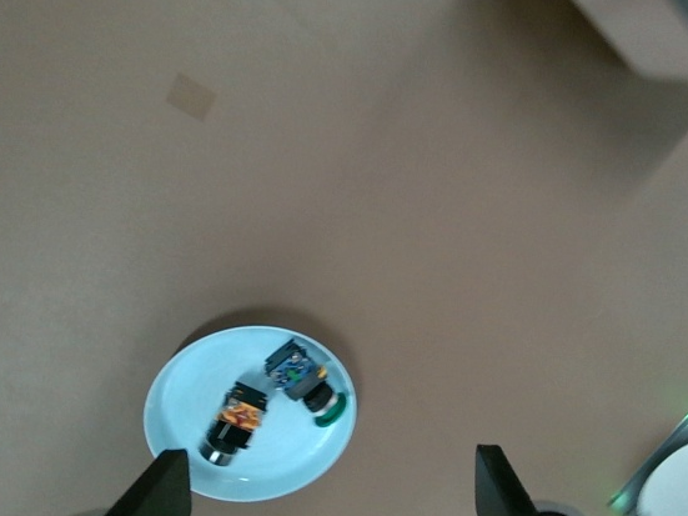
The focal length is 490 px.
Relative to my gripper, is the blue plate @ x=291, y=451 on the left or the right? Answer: Left.
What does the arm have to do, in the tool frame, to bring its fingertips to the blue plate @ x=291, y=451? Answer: Left by 6.4 centimeters, down by 14.2 centimeters, forward by 30.2 centimeters.
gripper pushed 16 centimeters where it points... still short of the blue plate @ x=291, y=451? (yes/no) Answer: Yes.
